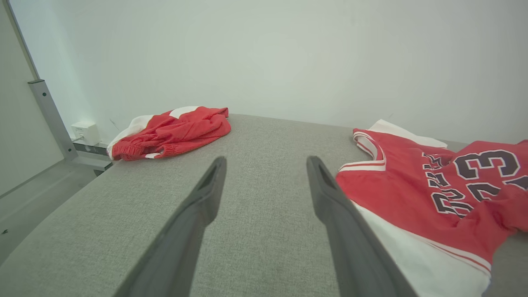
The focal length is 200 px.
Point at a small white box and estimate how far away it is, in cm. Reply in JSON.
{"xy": [85, 128], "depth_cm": 76.8}
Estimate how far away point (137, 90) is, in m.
0.702
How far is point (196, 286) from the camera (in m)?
0.176
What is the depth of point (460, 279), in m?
0.163
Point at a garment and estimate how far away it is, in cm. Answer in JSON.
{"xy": [162, 135], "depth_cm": 31.7}
